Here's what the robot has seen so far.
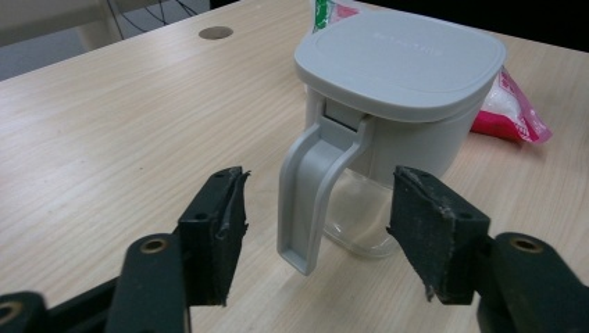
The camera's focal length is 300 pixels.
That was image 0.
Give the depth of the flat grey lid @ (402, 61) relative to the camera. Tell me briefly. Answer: Approximately 12.0 cm.
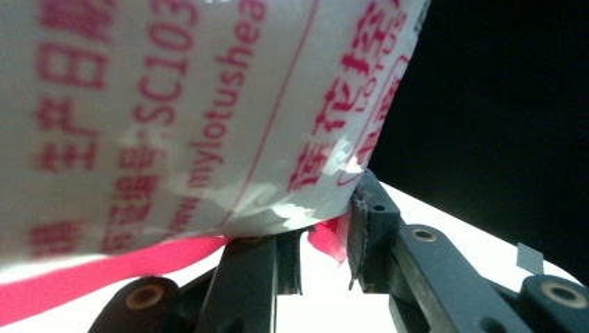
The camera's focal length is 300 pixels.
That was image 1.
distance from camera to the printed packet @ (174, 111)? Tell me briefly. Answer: Looks like 4.4 cm.
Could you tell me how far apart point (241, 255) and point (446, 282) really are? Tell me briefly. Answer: About 4.2 cm, straight-line.
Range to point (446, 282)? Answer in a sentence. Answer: Point (446, 282) sits about 5.8 cm away.
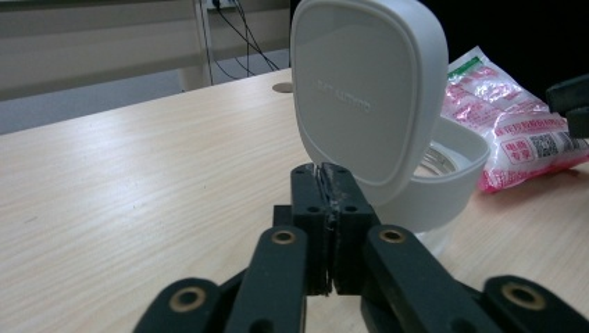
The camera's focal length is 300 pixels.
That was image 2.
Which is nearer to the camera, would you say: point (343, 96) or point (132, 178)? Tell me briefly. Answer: Point (343, 96), it seems.
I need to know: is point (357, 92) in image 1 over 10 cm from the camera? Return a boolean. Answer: false
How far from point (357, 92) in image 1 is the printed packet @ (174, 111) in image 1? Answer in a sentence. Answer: It's about 3.5 cm.
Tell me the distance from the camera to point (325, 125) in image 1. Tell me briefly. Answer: Estimated at 6.1 cm.
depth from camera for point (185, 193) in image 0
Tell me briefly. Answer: 21.8 cm from the camera.
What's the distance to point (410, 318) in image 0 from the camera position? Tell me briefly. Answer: About 15.7 cm.
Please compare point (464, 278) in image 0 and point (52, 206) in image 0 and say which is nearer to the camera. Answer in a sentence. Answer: I'd say point (464, 278) in image 0.
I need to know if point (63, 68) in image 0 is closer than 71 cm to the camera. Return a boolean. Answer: true
